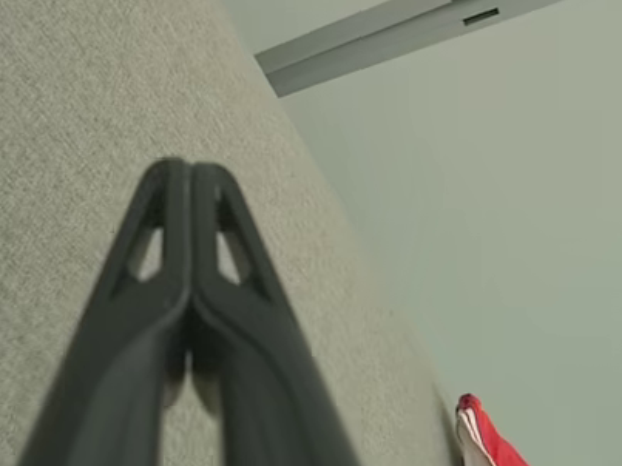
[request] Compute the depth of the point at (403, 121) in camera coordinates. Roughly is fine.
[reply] 35 inches
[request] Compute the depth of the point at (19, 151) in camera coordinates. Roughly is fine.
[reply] 8 inches
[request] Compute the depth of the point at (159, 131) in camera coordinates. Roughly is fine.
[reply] 12 inches
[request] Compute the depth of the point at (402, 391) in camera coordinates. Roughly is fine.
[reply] 20 inches
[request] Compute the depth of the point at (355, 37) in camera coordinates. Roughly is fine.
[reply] 32 inches
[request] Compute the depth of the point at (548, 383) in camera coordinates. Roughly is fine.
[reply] 47 inches
